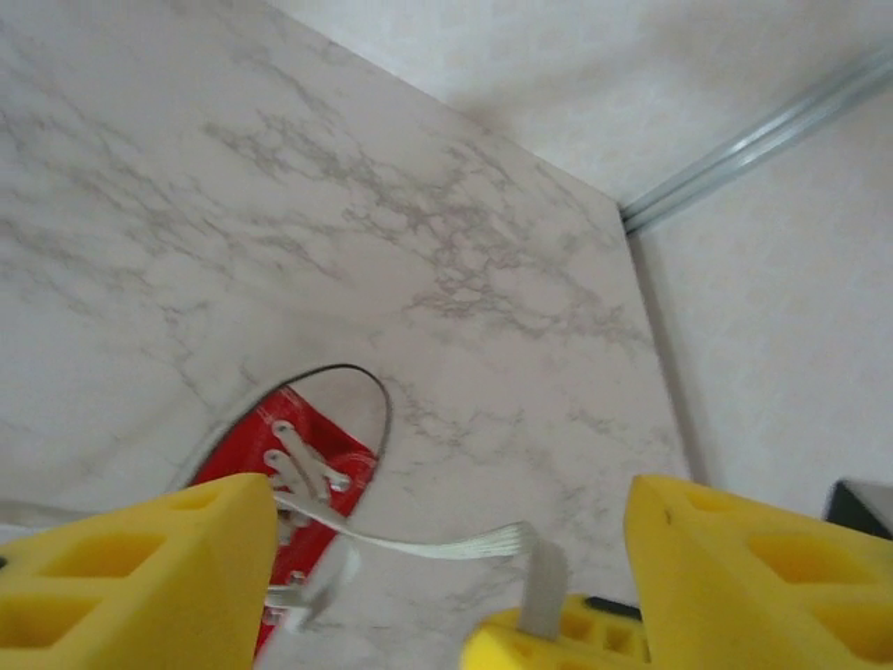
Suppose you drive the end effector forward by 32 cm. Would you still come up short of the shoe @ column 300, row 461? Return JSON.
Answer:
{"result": false}
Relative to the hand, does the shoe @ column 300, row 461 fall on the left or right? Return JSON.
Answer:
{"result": "left"}
